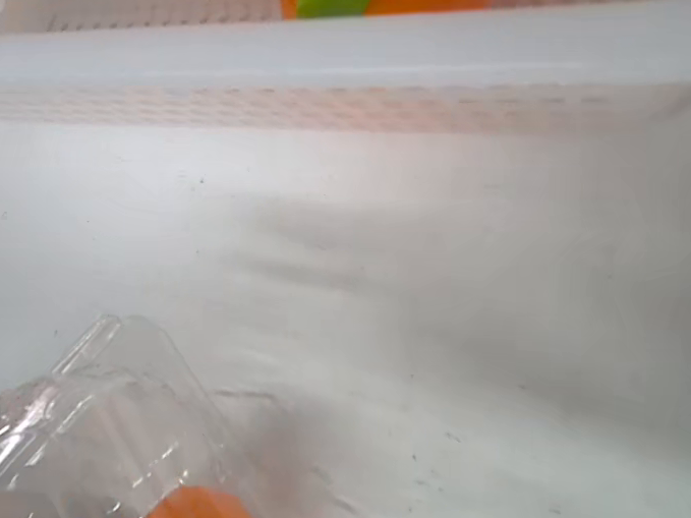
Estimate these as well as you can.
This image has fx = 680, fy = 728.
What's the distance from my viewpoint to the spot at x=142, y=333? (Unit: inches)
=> 10.0 in
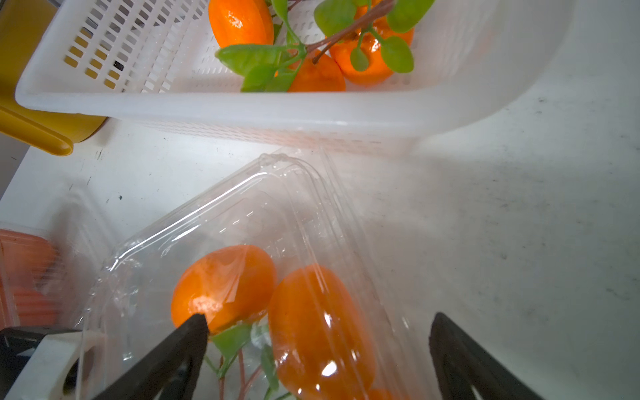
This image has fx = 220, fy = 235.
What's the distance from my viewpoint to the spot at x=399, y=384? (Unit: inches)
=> 5.0 in
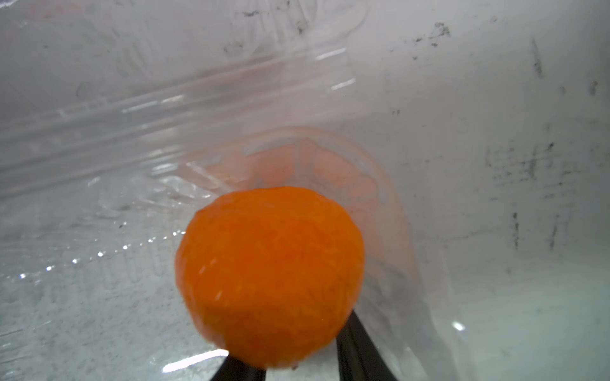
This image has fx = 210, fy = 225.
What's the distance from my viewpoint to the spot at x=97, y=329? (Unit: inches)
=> 4.0 in
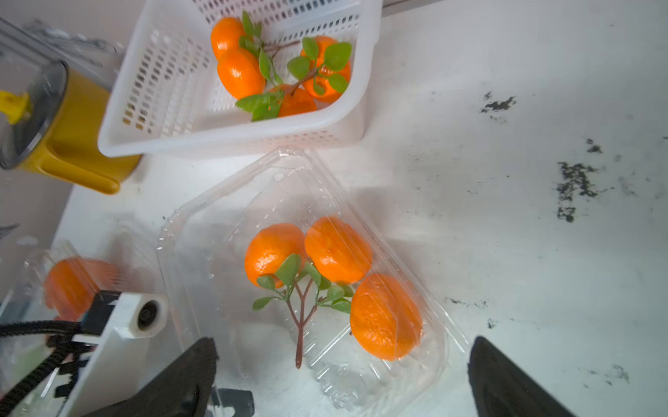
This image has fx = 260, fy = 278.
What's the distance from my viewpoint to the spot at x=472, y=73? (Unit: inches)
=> 10.1 in
